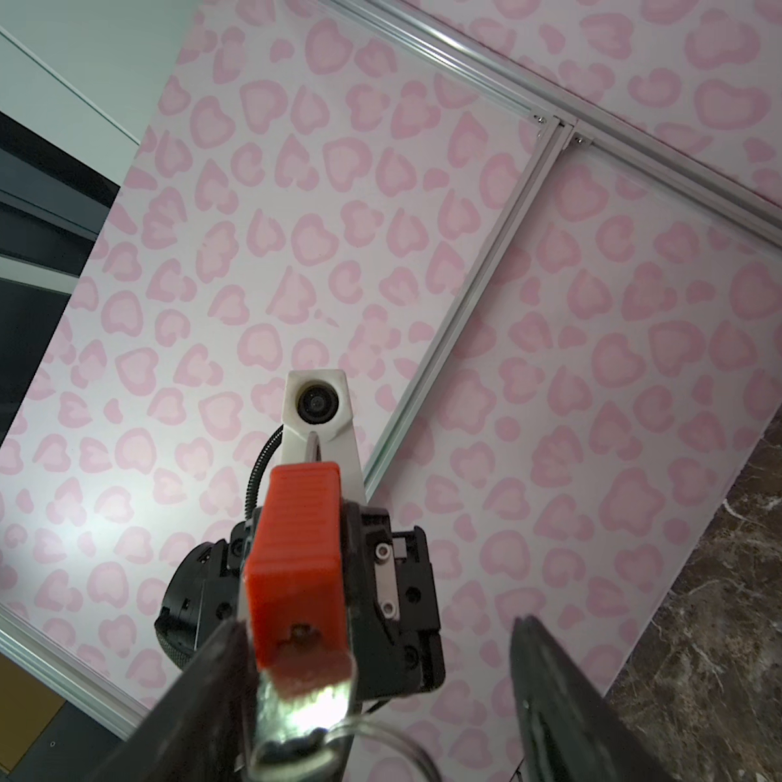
Question: In this wrist-cam shot, is the red padlock seen at (300, 562) on the left or the right side of the fingers? Return JSON.
Answer: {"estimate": "left"}

Question: Compared with the jaws, is the silver key seen at (296, 717) on the left or the right? Return JSON.
Answer: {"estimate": "left"}

Question: How far ahead of your fingertips is the red padlock seen at (300, 562), counting only the way the gripper faces in centimetres? Return JSON.
Answer: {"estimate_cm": 0.6}

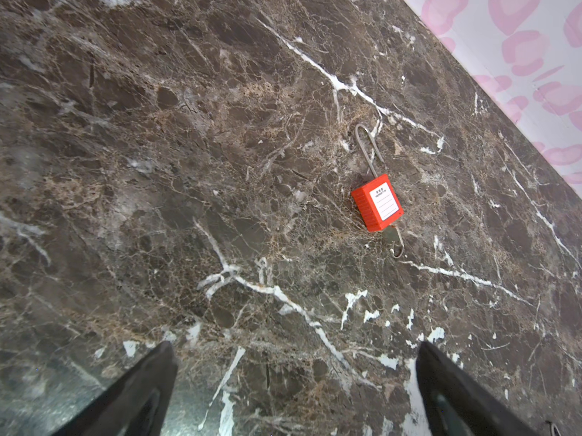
Question: In this wrist-cam shot, is the key seen at (395, 242) on the left or the right side of the fingers? Return JSON.
Answer: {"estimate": "right"}

Question: Compared with the jaws, is the red padlock seen at (376, 202) on the left or the right? Return JSON.
Answer: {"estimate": "right"}

Question: How far ahead of your fingertips is the long thin shackle seen at (368, 146), counting only the way the gripper faces in centimetres? Return JSON.
Answer: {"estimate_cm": 22.6}

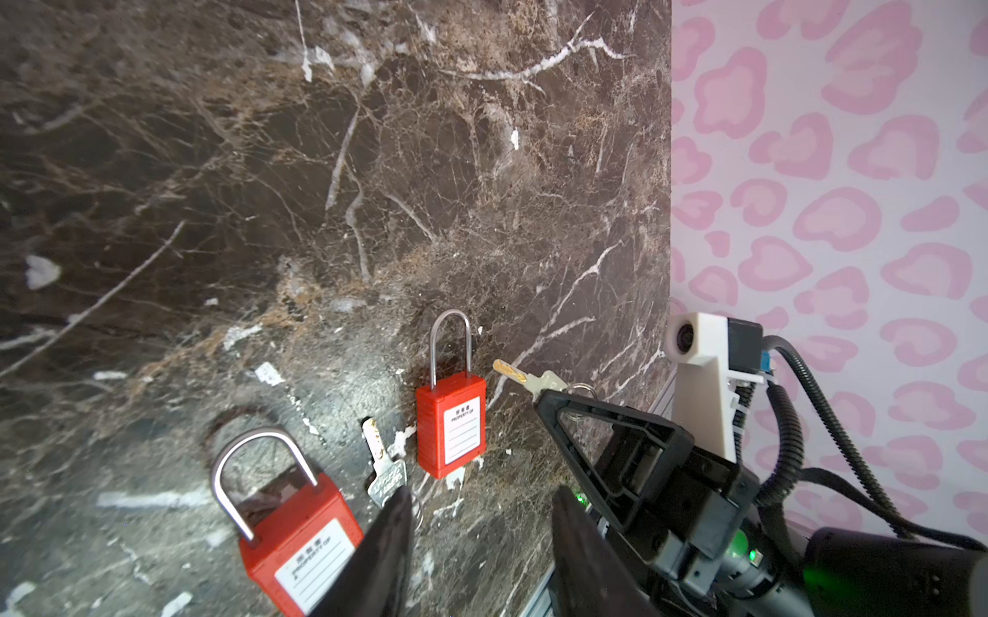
Question: In this wrist-cam shot, is the held key seen at (521, 376) on the left or the right side of the fingers? Return JSON.
Answer: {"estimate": "right"}

Question: Compared with the jaws, is the loose key seen at (386, 469) on the left or the right? Return JSON.
Answer: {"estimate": "left"}

Question: How far ahead of your fingertips is the loose key seen at (386, 469), counting only the way the gripper faces in centimetres? Return JSON.
Answer: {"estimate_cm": 7.1}

